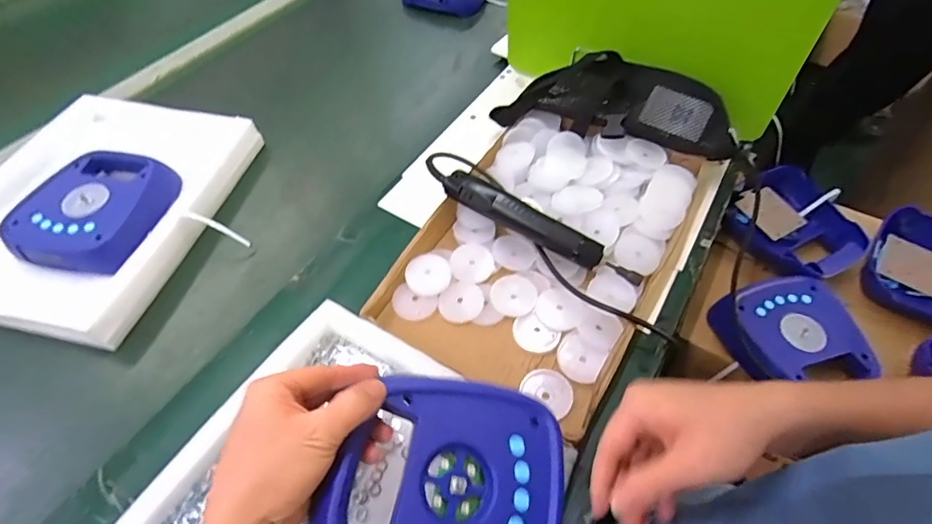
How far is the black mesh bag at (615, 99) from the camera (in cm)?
63.7
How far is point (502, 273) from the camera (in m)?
0.539
